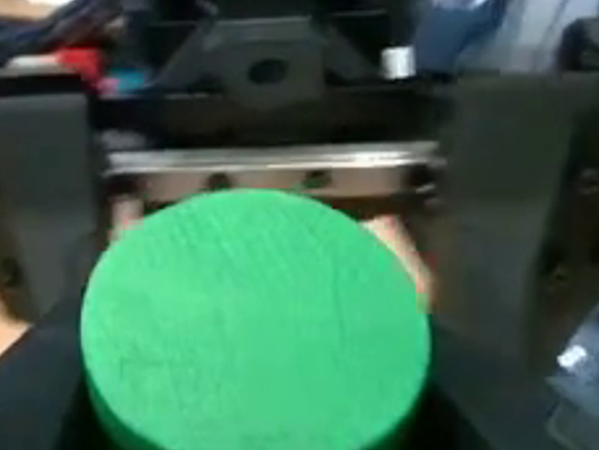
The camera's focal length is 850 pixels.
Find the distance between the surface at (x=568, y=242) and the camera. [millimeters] 160 millimeters.
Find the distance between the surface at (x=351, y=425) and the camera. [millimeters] 66 millimeters.
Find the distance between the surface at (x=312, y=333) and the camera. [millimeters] 67 millimeters.
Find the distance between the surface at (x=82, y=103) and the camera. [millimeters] 147 millimeters.
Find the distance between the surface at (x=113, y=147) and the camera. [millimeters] 162 millimeters.
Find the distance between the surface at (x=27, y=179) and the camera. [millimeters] 143 millimeters.
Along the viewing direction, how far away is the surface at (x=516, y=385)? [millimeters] 83 millimeters.
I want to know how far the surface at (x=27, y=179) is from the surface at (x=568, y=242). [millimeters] 95 millimeters.
